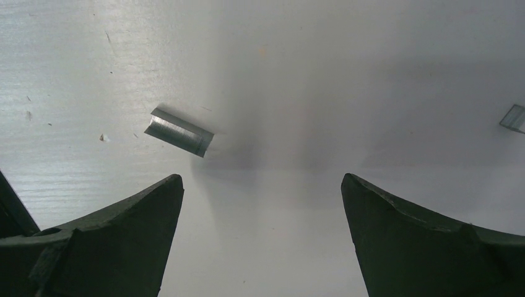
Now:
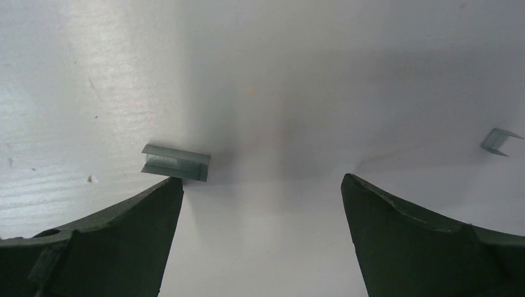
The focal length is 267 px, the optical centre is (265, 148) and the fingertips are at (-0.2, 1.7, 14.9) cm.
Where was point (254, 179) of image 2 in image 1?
[264, 166]
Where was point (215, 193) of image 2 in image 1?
[224, 178]
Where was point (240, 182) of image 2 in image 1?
[248, 167]
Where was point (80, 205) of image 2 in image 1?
[92, 164]
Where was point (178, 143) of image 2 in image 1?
[188, 106]
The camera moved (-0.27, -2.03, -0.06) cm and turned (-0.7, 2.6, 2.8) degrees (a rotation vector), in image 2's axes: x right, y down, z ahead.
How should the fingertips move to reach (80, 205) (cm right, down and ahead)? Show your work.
Same point in image 1: (92, 164)
Lens distortion: small
With the camera's turn undone = (92, 164) rotated by (0.7, -2.6, -2.8) degrees = (75, 170)
Disparity in y = 170 - 205 = -35 px
Pixels from centre = 170 - 148 = 22 px
Depth = (focal length × move down - pixels from centre × move ahead) / disparity = (267 × (-2.03) - 22 × (-0.06)) / (-35) = (-542.01 - (-1.32)) / (-35) = -540.69 / (-35) = 15.4 cm
Right of the camera = (x - centre x) × depth / focal length = (80 - 265) × 15.4 / 267 = -10.7 cm
Down from the camera = (y - centre y) × depth / focal length = (205 - 148) × 15.4 / 267 = 3.3 cm
Offset = (right, down, depth) - fingertips = (-10.7, 3.3, 15.4) - (-0.2, 1.7, 14.9) = (-10.5, 1.6, 0.5) cm
Between the fingers? no
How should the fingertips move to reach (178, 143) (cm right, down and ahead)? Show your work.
Same point in image 1: (188, 106)
Lens distortion: small
With the camera's turn undone = (188, 106) rotated by (0.7, -2.6, -2.8) degrees = (172, 106)
Disparity in y = 106 - 143 = -37 px
Pixels from centre = 106 - 148 = -42 px
Depth = (focal length × move down - pixels from centre × move ahead) / disparity = (267 × (-2.03) - (-42) × (-0.06)) / (-37) = (-542.01 - 2.52) / (-37) = -544.53 / (-37) = 14.7 cm
Right of the camera = (x - centre x) × depth / focal length = (178 - 265) × 14.7 / 267 = -4.8 cm
Down from the camera = (y - centre y) × depth / focal length = (143 - 148) × 14.7 / 267 = -0.3 cm
Offset = (right, down, depth) - fingertips = (-4.8, -0.3, 14.7) - (-0.2, 1.7, 14.9) = (-4.6, -2.0, -0.2) cm
Between the fingers? maybe
